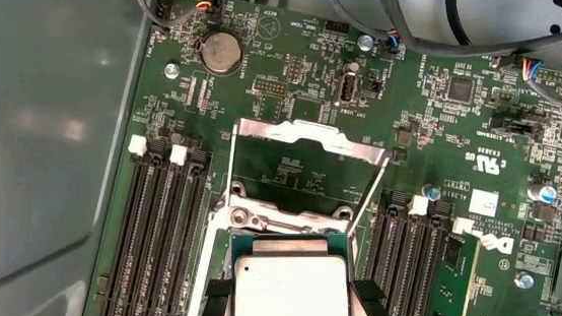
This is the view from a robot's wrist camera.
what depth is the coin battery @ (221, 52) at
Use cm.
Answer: About 20.2 centimetres
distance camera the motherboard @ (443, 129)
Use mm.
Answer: About 201 millimetres
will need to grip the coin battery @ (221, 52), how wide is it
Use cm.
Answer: About 2.2 centimetres
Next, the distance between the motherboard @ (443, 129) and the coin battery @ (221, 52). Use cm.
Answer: About 11.8 centimetres
